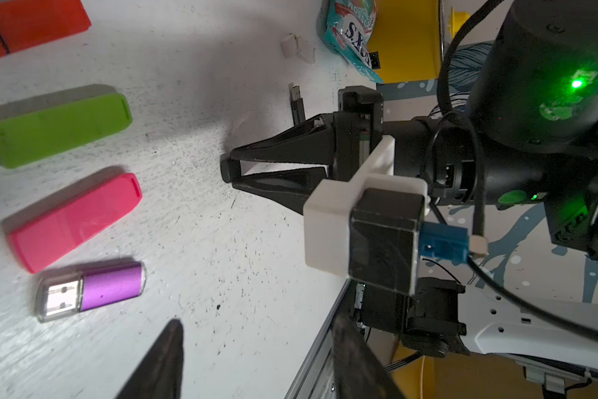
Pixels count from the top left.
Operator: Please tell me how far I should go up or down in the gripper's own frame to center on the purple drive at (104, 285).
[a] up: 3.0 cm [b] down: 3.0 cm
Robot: b
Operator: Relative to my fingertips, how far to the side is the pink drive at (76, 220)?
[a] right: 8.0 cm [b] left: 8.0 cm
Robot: b
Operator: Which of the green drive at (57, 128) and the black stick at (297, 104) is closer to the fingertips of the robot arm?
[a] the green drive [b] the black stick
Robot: a
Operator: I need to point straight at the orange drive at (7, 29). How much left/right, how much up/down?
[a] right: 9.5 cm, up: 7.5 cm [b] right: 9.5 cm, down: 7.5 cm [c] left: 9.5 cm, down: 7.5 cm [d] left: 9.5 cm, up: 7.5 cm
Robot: d
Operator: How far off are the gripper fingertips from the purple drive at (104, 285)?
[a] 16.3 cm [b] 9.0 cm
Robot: b
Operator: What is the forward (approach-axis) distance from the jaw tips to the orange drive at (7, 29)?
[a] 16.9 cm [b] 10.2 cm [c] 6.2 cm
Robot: c
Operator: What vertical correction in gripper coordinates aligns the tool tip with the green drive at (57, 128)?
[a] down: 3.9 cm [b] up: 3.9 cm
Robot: b
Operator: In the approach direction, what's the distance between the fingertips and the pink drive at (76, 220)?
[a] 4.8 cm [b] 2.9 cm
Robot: a
